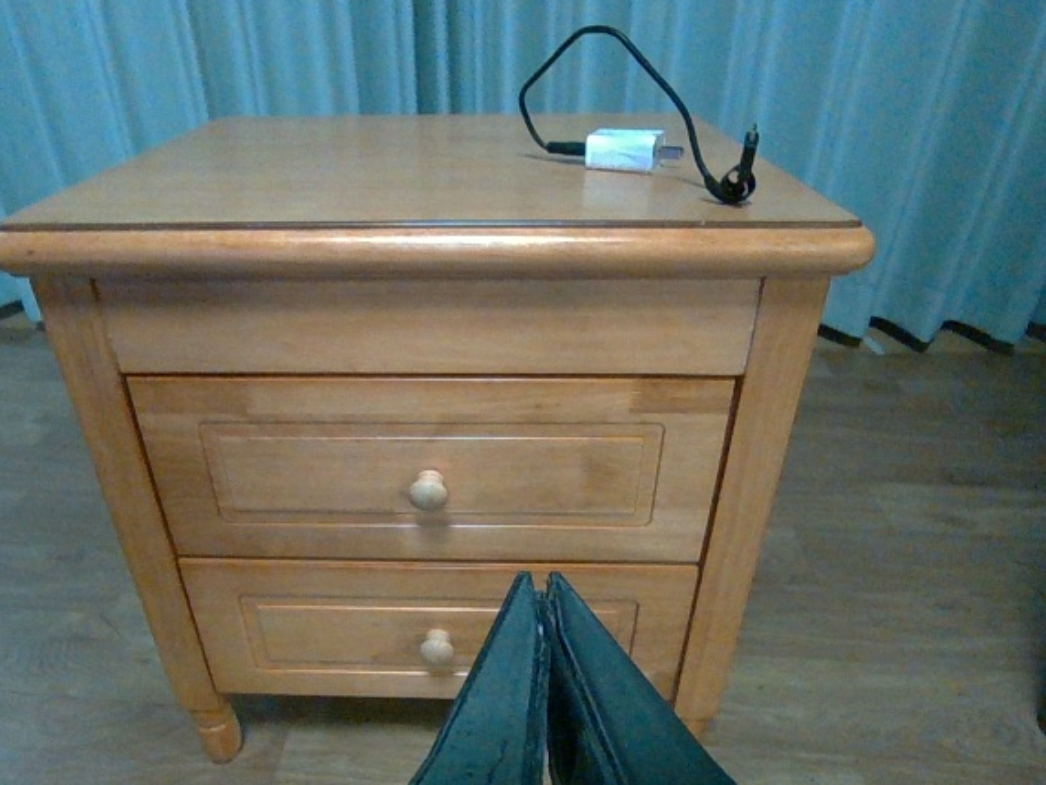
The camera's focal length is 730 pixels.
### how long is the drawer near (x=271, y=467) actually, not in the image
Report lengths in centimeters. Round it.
36 cm

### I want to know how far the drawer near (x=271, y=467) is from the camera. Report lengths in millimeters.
470 mm

